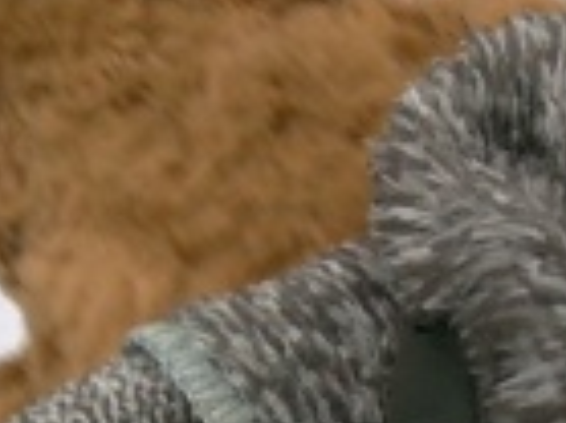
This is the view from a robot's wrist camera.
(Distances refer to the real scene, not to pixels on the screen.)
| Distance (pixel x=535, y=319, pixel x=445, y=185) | 28 millimetres |
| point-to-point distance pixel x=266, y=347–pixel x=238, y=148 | 87 millimetres |
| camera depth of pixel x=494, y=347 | 85 millimetres |
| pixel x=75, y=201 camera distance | 197 millimetres |
